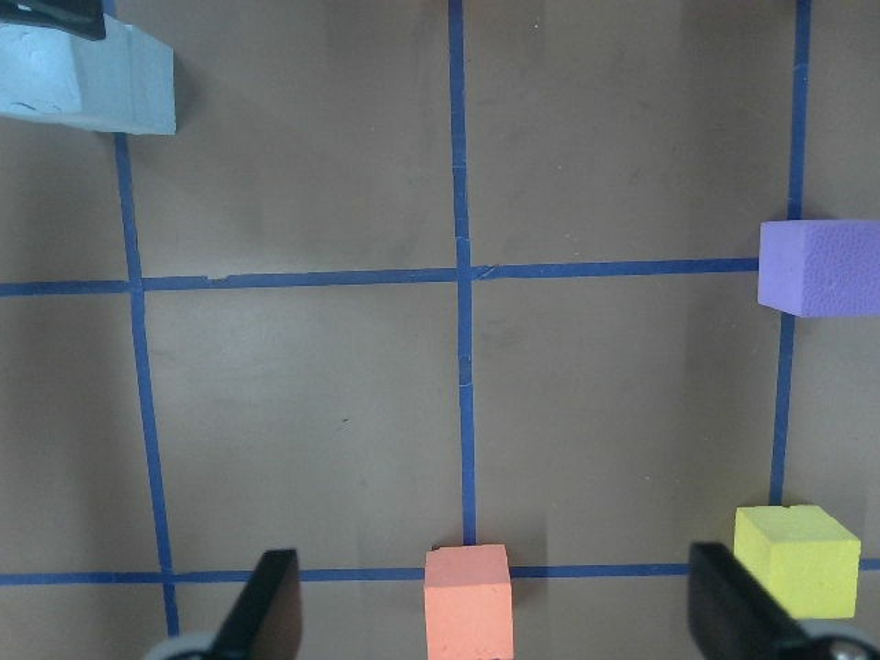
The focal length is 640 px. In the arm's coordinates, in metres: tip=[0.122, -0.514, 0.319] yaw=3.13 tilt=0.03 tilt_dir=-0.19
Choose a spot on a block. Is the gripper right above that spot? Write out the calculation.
Block: at (795, 549)
Going straight down, the gripper lands at: (471, 361)
Gap right in the picture ≈ 0.219 m
Gap up in the picture ≈ -0.125 m
Picture right, in the arm's axes = (cos(yaw), sin(yaw)) = (cos(3.13), sin(3.13)) = (-1.000, 0.012)
Picture up, in the arm's axes = (-sin(yaw), cos(yaw)) = (-0.012, -1.000)
Move = gap right × picture right + gap up × picture up = 0.219 × (-1.000, 0.012) + (-0.125) × (-0.012, -1.000) = (-0.217, 0.128) m
New position = tip + move = (0.122, -0.514) + (-0.217, 0.128) = (-0.095, -0.386) m
Length of the move = √((-0.217)² + 0.128²) = 0.252 m
Lined up (within 0.02 m)? 0.252 ≥ 0.02, so no
